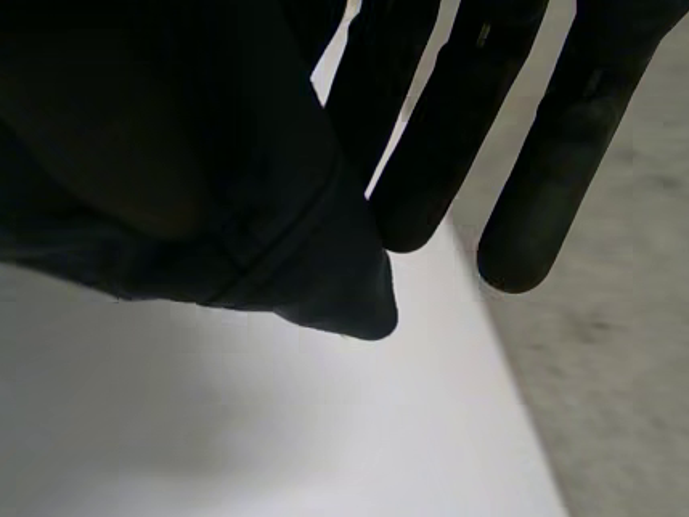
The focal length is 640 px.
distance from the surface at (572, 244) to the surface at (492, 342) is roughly 11 cm
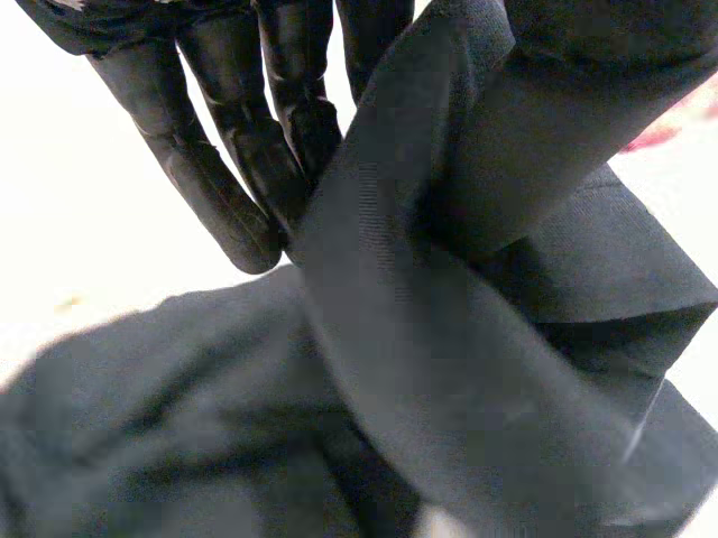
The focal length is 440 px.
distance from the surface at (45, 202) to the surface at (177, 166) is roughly 55 cm
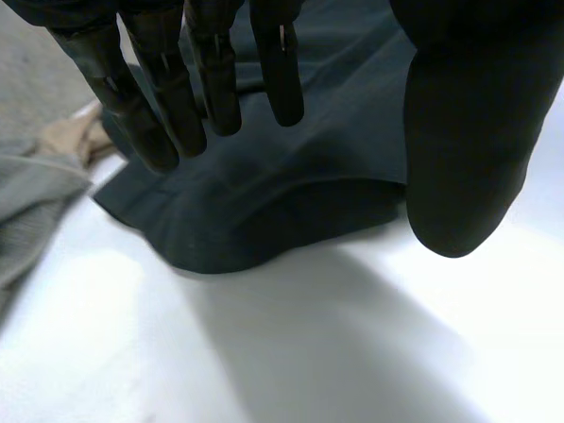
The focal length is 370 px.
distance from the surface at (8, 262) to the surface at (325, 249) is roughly 25 cm
